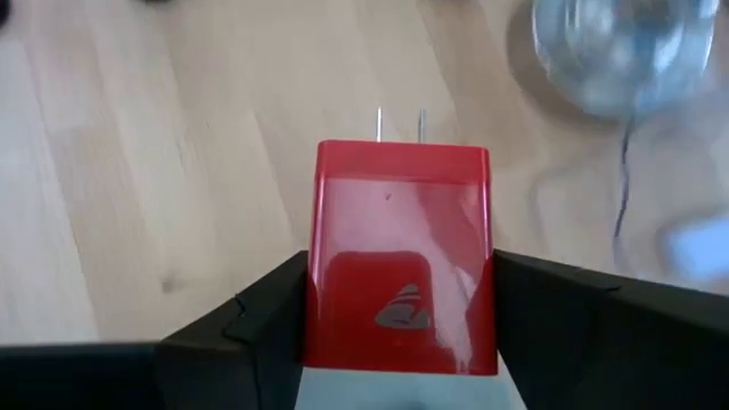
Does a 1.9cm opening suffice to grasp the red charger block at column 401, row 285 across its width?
nope
